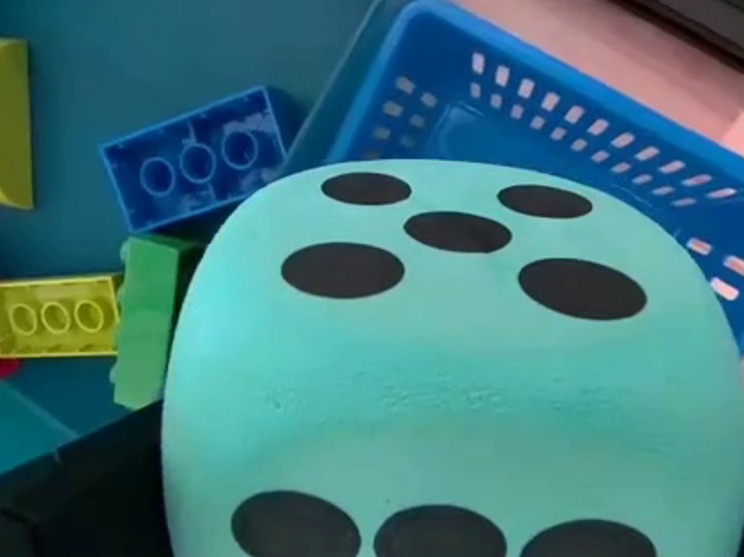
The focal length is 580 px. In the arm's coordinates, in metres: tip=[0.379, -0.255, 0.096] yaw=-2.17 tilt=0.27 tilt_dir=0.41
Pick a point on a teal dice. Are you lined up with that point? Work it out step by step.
Teal dice: pixel (460, 428)
Going straight down, the gripper lands at: (436, 407)
Offset right in the image ~ 0.008 m
Offset up in the image ~ 0.013 m, after correcting for the viewing angle (in raw pixels, the point is below the landing spot)
Image right, in the arm's axes = (cos(yaw), sin(yaw)) = (cos(-2.17), sin(-2.17)) = (-0.564, -0.826)
Image up, in the arm's axes = (-sin(yaw), cos(yaw)) = (0.826, -0.564)
Move = offset right * image right + offset up * image up = 0.008 * (-0.564, -0.826) + 0.013 * (0.826, -0.564) = (0.006, -0.014) m
Target = tip + move = (0.379, -0.255) + (0.006, -0.014) = (0.385, -0.269) m
Distance to move = sqrt(0.006**2 + (-0.014)**2) = 0.015 m
Lined up (within 0.02 m)? 0.015 < 0.02, so yes
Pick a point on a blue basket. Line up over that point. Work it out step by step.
Blue basket: pixel (472, 98)
Going straight down, the gripper lands at: (436, 407)
Offset right in the image ~ -0.003 m
Offset up in the image ~ 0.068 m
Image right, in the arm's axes = (cos(yaw), sin(yaw)) = (cos(-2.17), sin(-2.17)) = (-0.564, -0.826)
Image up, in the arm's axes = (-sin(yaw), cos(yaw)) = (0.826, -0.564)
Move = offset right * image right + offset up * image up = -0.003 * (-0.564, -0.826) + 0.068 * (0.826, -0.564) = (0.058, -0.036) m
Target = tip + move = (0.379, -0.255) + (0.058, -0.036) = (0.437, -0.291) m
Distance to move = sqrt(0.058**2 + (-0.036)**2) = 0.068 m
Lined up before moving (within 0.02 m)? 0.068 >= 0.02, so no
